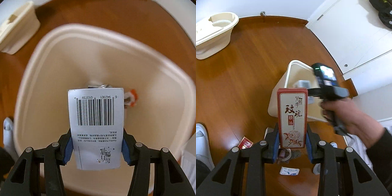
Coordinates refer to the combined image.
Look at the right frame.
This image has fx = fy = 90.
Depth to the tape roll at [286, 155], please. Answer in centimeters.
51.5 centimeters.
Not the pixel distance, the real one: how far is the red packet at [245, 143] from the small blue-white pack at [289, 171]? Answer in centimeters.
I'd say 36.8 centimeters.
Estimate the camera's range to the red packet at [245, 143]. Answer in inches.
Maybe 16.4 inches.
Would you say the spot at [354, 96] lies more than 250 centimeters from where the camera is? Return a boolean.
false
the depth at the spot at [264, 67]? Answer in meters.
I'd estimate 0.595 meters.
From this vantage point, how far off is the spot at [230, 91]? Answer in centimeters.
The spot at [230, 91] sits about 44.5 centimeters away.
